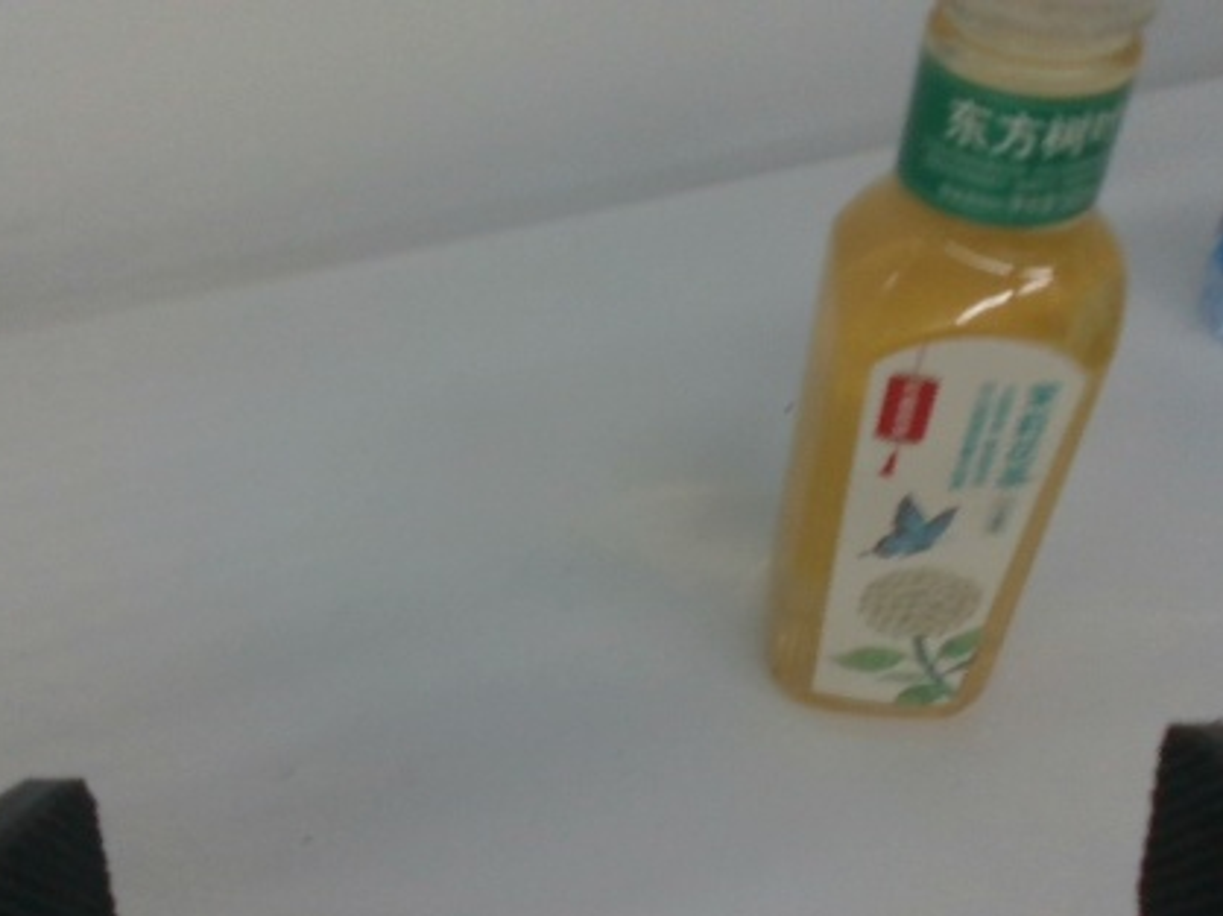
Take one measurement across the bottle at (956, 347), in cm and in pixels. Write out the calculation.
Actual span ≈ 5.9 cm
Edge pixels: (817, 319), (1101, 376)
Span in the image = sqrt((1101 - 817)^2 + (376 - 319)^2) = 290 px
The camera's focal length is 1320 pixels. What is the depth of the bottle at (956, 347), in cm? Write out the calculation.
Distance = focal length * actual span / span in the image = 1320 * 5.9 / 290 = 26.9 cm
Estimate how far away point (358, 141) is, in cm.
54.9
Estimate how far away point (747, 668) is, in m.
0.385
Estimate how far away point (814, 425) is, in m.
0.299
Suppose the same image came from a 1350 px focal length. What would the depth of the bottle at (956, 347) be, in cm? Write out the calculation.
Distance = focal length * actual span / span in the image = 1350 * 5.9 / 290 = 27.5 cm
